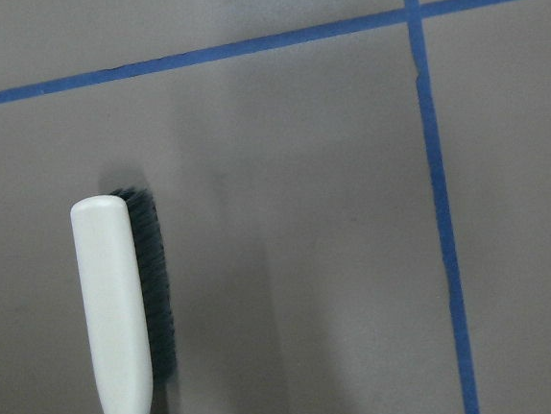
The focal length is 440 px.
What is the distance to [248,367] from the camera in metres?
0.337

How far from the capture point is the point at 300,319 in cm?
33.1

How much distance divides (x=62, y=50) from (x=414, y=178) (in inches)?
11.28

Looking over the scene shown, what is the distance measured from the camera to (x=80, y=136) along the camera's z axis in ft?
1.131

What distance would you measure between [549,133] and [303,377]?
0.804 ft

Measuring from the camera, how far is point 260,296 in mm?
334

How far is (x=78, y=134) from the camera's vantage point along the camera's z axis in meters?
0.345

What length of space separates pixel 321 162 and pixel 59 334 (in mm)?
248

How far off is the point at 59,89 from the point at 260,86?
161 mm

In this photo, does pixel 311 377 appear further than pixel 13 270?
No

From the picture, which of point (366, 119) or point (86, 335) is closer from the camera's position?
point (366, 119)

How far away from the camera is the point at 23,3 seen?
34.6 cm

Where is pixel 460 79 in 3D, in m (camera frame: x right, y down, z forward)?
(0.130, -0.090, 0.312)

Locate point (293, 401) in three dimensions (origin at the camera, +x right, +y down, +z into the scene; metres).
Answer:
(0.013, 0.145, 0.334)

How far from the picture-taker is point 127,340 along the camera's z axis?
1.013ft

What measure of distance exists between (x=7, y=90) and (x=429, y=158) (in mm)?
332

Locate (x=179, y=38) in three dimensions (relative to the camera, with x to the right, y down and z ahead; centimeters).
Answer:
(-7.2, -12.7, 33.2)

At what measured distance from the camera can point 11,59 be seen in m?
0.349

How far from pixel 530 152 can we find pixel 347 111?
0.422 ft

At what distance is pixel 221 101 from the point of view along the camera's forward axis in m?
0.331

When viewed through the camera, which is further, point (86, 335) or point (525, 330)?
point (86, 335)
